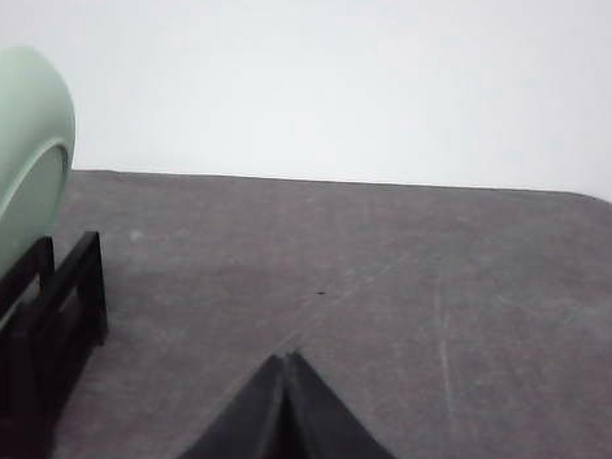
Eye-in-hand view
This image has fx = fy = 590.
farther one between the surface at (522, 341) and the surface at (251, 232) ... the surface at (251, 232)
the surface at (498, 373) to the surface at (22, 146) depth separation ... 5.0 inches
the surface at (133, 159) distance from the surface at (498, 373) ... 19.3 inches
the surface at (548, 320) depth estimate ... 18.0 inches
farther from viewpoint the surface at (133, 159) vs the surface at (172, 303) ... the surface at (133, 159)
real distance the surface at (522, 341) to the surface at (172, 303) ... 10.1 inches
Euclidean distance the surface at (22, 146) to the surface at (548, 320) ... 15.1 inches
